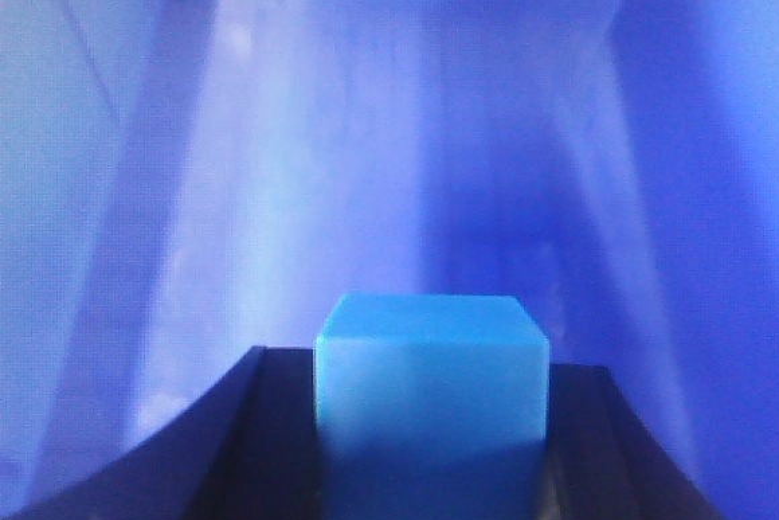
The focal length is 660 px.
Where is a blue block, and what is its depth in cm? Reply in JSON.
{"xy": [431, 380], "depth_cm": 9.5}
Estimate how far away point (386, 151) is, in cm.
40.3
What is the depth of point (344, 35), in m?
0.44
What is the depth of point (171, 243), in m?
0.35
